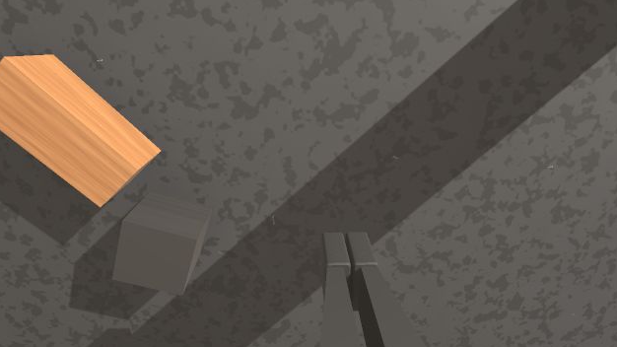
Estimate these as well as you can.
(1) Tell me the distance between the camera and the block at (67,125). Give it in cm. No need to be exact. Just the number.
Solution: 16
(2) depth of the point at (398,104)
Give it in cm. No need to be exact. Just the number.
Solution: 20
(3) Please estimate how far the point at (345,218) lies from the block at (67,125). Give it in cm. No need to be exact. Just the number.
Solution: 17
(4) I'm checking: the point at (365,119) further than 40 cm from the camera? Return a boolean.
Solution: false
